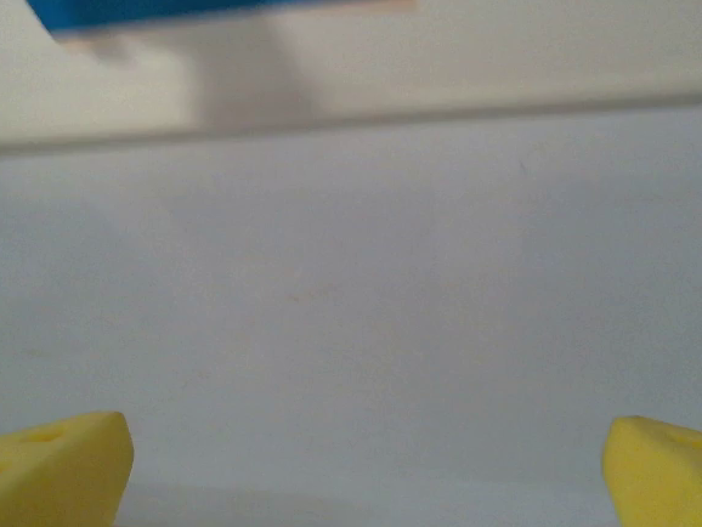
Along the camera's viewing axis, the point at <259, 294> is 42 centimetres out.
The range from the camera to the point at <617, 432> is 9 centimetres.
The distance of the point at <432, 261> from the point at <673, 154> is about 25 centimetres.
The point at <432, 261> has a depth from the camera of 41 centimetres.
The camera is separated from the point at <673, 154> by 43 centimetres.
